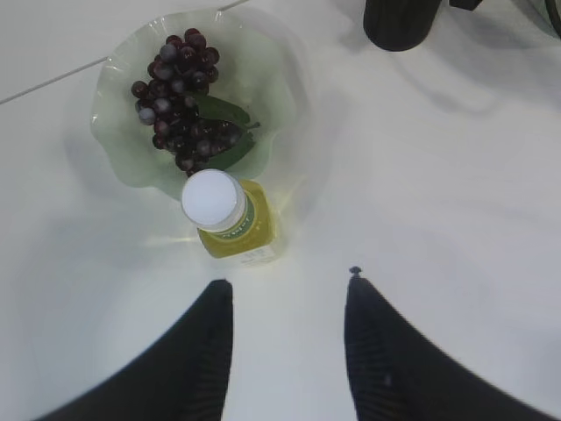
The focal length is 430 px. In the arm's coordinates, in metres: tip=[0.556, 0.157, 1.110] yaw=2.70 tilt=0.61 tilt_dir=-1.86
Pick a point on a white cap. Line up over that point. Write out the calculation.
White cap: at (232, 224)
Spot straight below the gripper: (316, 303)
Error right in the image ≈ -0.052 m
Error up in the image ≈ 0.052 m
Image right, in the arm's axes = (cos(yaw), sin(yaw)) = (cos(2.70), sin(2.70)) = (-0.904, 0.427)
Image up, in the arm's axes = (-sin(yaw), cos(yaw)) = (-0.427, -0.904)
Move = error right × image right + error up × image up = -0.052 × (-0.904, 0.427) + 0.052 × (-0.427, -0.904) = (0.025, -0.069) m
Target = tip + move = (0.556, 0.157) + (0.025, -0.069) = (0.581, 0.088) m
Length of the move = √(0.025² + (-0.069)²) = 0.073 m
Lined up to begin with (within 0.02 m)? 0.073 ≥ 0.02, so no
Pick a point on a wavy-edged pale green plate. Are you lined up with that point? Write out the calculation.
Wavy-edged pale green plate: at (118, 158)
Spot straight below the gripper: (316, 303)
Error right in the image ≈ -0.208 m
Error up in the image ≈ 0.147 m
Image right, in the arm's axes = (cos(yaw), sin(yaw)) = (cos(2.70), sin(2.70)) = (-0.904, 0.427)
Image up, in the arm's axes = (-sin(yaw), cos(yaw)) = (-0.427, -0.904)
Move = error right × image right + error up × image up = -0.208 × (-0.904, 0.427) + 0.147 × (-0.427, -0.904) = (0.125, -0.222) m
Target = tip + move = (0.556, 0.157) + (0.125, -0.222) = (0.681, -0.065) m
Length of the move = √(0.125² + (-0.222)²) = 0.255 m
Lined up (within 0.02 m)? 0.255 ≥ 0.02, so no
